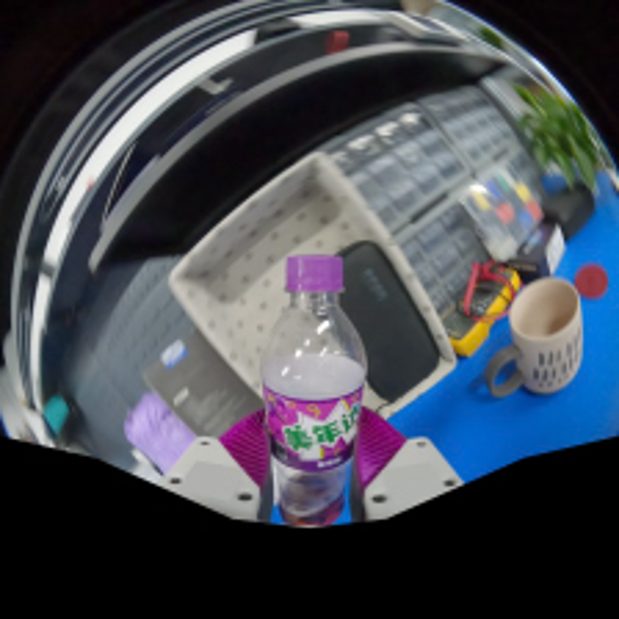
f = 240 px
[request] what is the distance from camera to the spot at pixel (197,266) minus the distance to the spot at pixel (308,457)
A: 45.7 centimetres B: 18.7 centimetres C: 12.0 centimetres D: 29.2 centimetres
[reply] B
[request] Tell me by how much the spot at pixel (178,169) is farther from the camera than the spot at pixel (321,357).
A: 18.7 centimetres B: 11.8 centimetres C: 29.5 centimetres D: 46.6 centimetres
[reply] B
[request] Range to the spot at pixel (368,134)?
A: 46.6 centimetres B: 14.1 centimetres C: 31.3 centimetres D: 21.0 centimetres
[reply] C
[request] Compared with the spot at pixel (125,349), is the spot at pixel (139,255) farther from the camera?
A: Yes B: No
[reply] B
